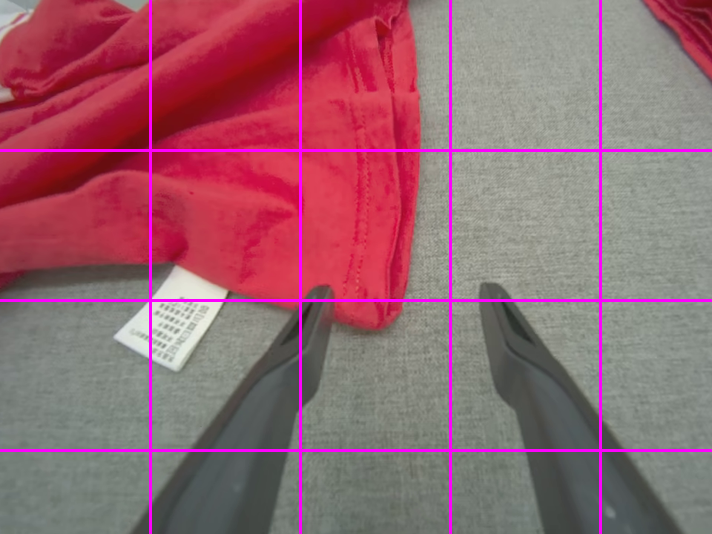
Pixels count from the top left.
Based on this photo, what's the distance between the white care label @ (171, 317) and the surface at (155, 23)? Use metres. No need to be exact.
0.15 m
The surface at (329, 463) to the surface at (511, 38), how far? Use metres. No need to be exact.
0.22 m
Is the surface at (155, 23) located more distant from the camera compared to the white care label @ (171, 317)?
Yes
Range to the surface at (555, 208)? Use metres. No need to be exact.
0.13 m
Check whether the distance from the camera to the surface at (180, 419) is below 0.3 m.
Yes
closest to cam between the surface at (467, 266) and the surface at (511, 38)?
The surface at (467, 266)
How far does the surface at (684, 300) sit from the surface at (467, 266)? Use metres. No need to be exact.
0.07 m
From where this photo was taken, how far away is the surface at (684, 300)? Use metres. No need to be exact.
0.10 m
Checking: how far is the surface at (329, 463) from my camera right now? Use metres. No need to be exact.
0.10 m
